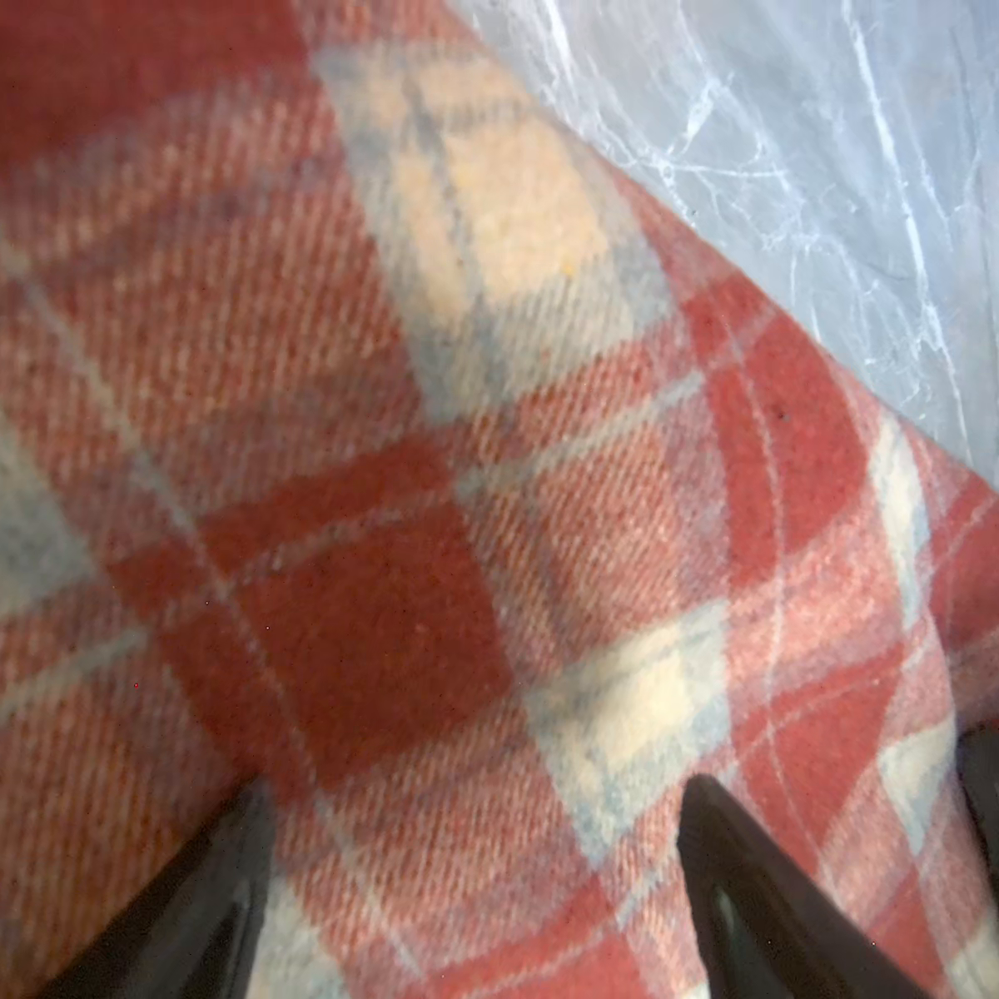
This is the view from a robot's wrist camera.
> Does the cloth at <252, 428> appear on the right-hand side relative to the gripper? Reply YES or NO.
NO
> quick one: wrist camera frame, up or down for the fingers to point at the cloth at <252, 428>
up
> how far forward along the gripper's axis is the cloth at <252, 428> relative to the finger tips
around 0.7 inches
